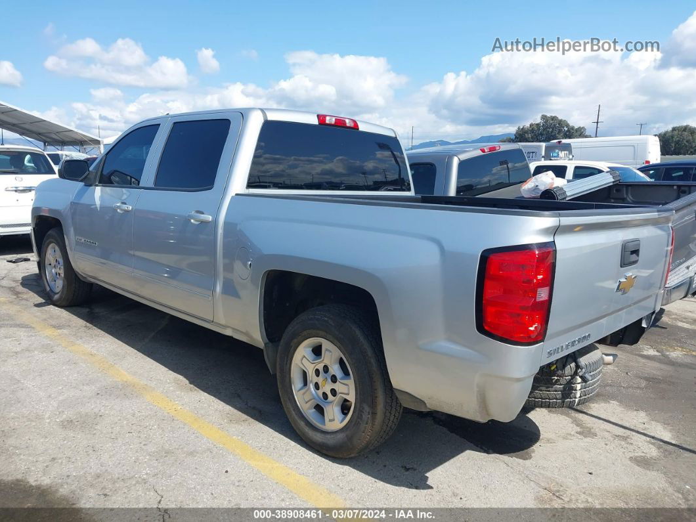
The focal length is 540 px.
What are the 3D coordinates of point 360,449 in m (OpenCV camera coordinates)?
(0.07, 1.03, 2.96)

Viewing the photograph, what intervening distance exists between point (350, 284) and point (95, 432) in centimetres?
186

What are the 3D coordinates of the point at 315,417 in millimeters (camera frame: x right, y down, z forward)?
(-192, 924, 3197)

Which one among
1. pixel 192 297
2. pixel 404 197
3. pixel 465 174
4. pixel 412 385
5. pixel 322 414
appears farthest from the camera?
pixel 465 174

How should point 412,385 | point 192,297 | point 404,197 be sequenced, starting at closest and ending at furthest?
point 412,385
point 192,297
point 404,197

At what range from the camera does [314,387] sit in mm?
3193

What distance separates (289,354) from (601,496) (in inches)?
73.5

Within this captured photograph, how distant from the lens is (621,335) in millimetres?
3297

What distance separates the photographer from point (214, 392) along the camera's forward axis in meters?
3.99

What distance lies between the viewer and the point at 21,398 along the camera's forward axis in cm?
376

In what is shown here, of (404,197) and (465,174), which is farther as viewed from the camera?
(465,174)

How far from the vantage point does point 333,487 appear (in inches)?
113

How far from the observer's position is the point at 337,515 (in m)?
2.65

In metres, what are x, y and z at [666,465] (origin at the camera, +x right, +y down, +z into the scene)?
(1.88, 1.21, 3.21)

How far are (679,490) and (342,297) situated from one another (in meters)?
2.12

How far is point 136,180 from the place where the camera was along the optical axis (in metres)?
4.51

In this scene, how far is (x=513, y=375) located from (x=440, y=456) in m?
1.10

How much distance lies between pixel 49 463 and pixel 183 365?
5.00 ft

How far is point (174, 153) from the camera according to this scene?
13.8ft

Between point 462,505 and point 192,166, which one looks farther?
point 192,166

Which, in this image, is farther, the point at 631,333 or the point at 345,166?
the point at 345,166

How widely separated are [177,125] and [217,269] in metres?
1.40

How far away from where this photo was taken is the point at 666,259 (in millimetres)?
3367
